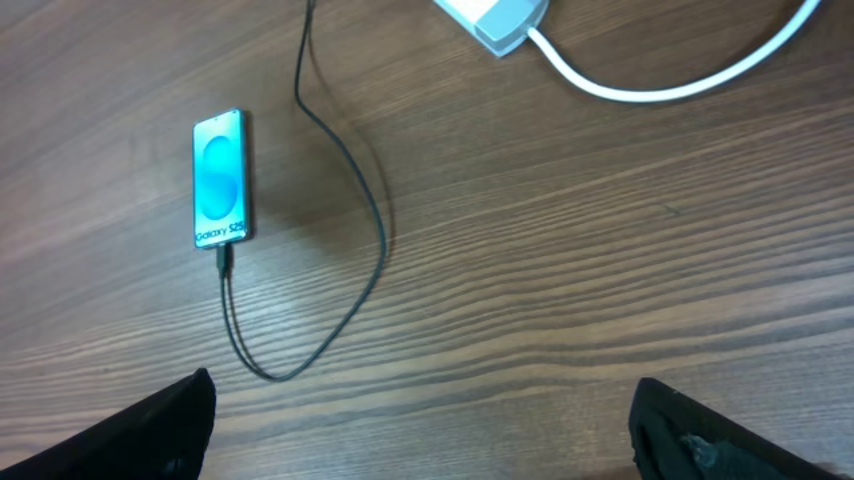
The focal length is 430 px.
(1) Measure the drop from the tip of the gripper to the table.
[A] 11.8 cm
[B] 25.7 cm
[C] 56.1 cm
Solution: B
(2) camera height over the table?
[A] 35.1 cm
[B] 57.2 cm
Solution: A
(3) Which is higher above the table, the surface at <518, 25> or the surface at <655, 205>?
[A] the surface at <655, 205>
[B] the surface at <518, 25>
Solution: B
